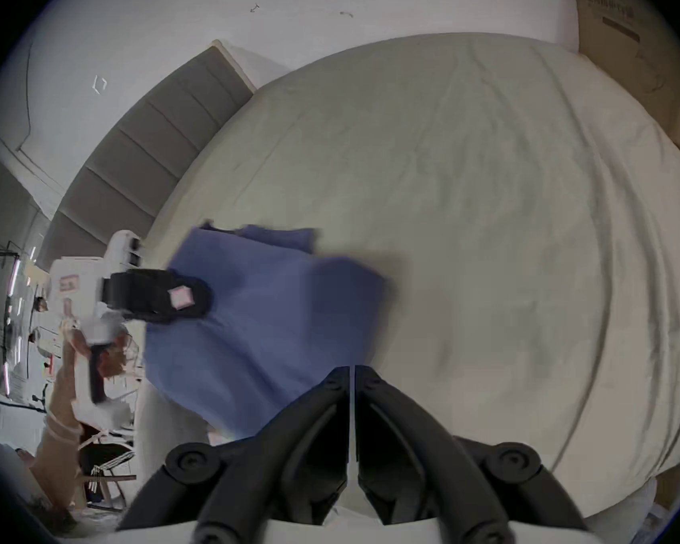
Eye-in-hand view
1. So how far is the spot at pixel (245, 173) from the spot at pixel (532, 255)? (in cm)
44.3 cm
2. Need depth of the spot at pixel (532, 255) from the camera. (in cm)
13.7 cm
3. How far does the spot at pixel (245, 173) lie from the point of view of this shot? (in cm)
37.8 cm
